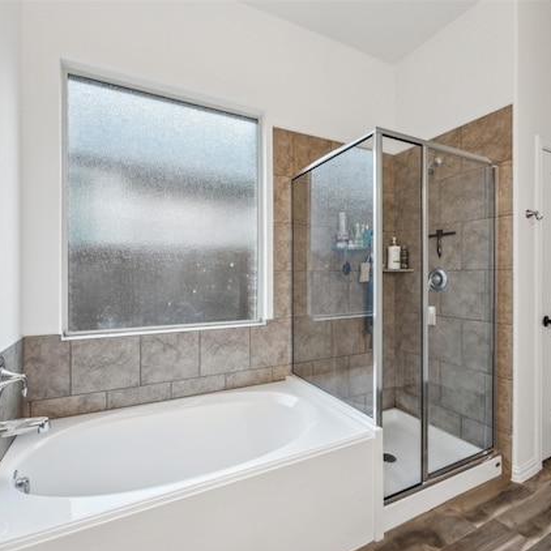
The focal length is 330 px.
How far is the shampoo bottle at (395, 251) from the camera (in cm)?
180.3
